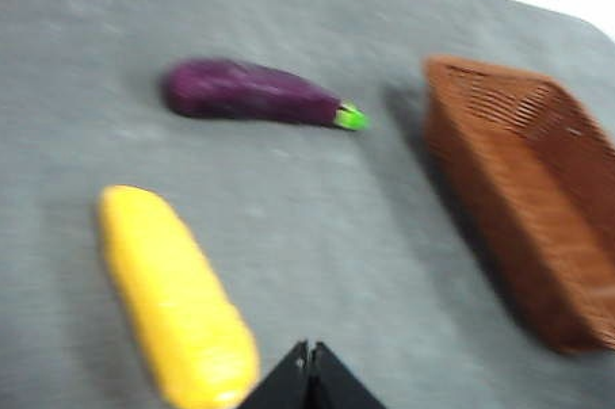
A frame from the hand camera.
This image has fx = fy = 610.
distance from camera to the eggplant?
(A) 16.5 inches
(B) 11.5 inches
A
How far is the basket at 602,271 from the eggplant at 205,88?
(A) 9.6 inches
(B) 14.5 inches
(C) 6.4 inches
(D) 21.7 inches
B
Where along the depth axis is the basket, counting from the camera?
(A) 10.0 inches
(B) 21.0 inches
B
